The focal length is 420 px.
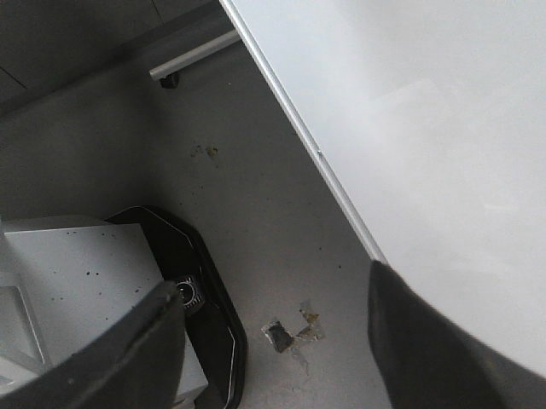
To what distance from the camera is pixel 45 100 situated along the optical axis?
1221 millimetres

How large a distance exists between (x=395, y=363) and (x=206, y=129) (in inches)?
44.79

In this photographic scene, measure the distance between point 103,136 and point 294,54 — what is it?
0.895 meters

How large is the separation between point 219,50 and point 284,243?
1.973 feet

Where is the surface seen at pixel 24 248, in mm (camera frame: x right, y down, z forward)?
(-350, 76, 603)

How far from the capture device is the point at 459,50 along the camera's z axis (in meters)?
0.304

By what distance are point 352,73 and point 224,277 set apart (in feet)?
2.592

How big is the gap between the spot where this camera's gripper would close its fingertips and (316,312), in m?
0.975

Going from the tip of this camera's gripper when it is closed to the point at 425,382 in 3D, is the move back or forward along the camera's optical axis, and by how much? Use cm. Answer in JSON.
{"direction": "back", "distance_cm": 3.7}

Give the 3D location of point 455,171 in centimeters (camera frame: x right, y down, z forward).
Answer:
(14.5, -1.8, 33.1)

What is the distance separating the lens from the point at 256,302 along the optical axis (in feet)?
3.489

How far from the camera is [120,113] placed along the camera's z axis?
1208 mm

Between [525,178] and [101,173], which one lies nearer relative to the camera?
[525,178]

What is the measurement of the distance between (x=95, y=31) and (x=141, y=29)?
0.406ft

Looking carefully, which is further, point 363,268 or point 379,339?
point 363,268

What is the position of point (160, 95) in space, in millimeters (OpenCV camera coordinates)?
(-317, -286, 1220)

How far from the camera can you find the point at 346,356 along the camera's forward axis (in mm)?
1020

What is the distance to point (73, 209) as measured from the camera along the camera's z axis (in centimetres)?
114.6

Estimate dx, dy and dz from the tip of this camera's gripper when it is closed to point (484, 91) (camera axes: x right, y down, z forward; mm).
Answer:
(147, -104, 181)

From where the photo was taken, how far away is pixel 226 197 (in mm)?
1138

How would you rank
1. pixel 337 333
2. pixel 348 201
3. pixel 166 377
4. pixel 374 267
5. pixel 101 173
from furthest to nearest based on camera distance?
pixel 101 173
pixel 337 333
pixel 348 201
pixel 374 267
pixel 166 377

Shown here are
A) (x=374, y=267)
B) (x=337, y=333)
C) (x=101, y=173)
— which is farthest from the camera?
(x=101, y=173)

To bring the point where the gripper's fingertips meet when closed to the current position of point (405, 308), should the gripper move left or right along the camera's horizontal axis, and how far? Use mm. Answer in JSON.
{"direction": "right", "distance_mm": 26}

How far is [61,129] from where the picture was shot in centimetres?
120.1

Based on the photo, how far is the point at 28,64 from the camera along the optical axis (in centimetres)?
105.2

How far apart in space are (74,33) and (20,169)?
41.5 cm

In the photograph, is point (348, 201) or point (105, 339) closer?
point (105, 339)
